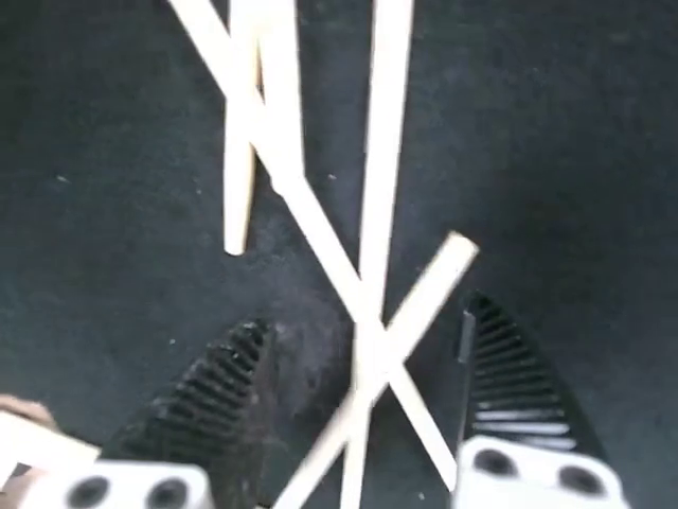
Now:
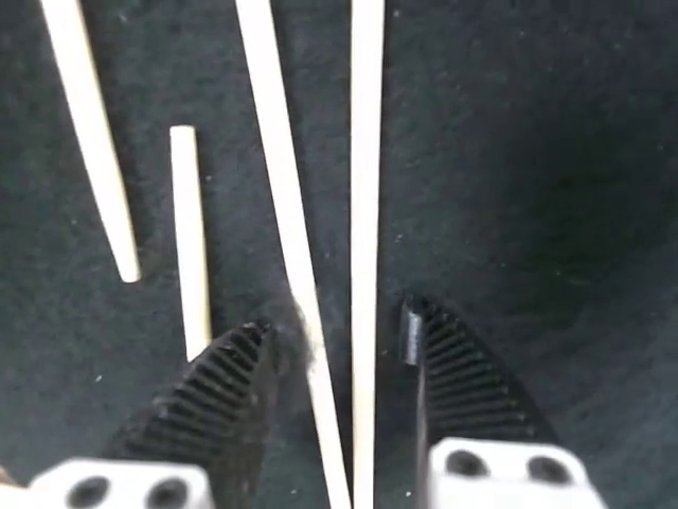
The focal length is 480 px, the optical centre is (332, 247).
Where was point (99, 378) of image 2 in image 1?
[172, 341]
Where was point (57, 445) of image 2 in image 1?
[109, 401]
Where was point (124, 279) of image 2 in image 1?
[227, 250]
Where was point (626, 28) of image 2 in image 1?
out of view
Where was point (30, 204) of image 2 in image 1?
[160, 164]
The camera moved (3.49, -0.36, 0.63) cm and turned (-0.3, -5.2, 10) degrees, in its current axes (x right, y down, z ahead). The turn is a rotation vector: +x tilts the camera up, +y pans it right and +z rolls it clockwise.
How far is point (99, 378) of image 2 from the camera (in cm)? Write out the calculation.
Same point in image 1: (172, 341)
Lens distortion: small
Without the rotation = (172, 341) rotated by (0.3, 5.2, -10) degrees = (237, 358)
Disparity in x = 237 − 99 = 138 px
Pixels from centre = 237 − 332 = -95 px
Depth = (focal length × move right − pixels from centre × move ahead) ÷ disparity = (480 × 3.49 − (-95) × 0.63) ÷ 138 = (1675.2 − (-59.85)) ÷ 138 = 1735.05 ÷ 138 = 12.6 cm
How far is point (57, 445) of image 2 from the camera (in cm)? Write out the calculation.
Same point in image 1: (109, 401)
Lens distortion: small
Without the rotation = (109, 401) rotated by (0.3, 5.2, -10) degrees = (188, 424)
Disparity in x = 188 − 57 = 131 px
Pixels from centre = 188 − 332 = -144 px
Depth = (focal length × move right − pixels from centre × move ahead) ÷ disparity = (480 × 3.49 − (-144) × 0.63) ÷ 131 = (1675.2 − (-90.72)) ÷ 131 = 1765.92 ÷ 131 = 13.5 cm
